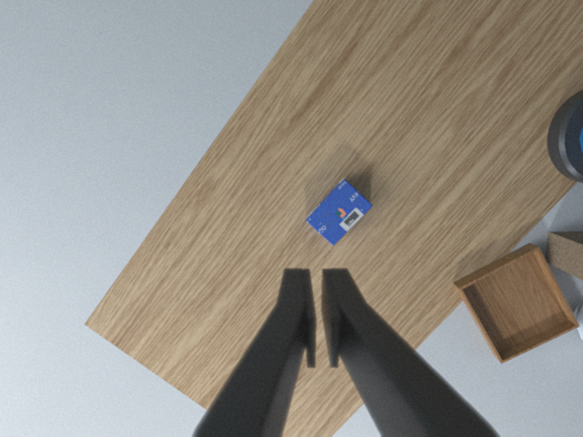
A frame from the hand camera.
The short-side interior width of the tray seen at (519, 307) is 78 mm.
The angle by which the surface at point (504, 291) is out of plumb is 90 deg.
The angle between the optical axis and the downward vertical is 12 deg.
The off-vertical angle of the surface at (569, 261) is 0 deg.
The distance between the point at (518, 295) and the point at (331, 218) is 208 mm.
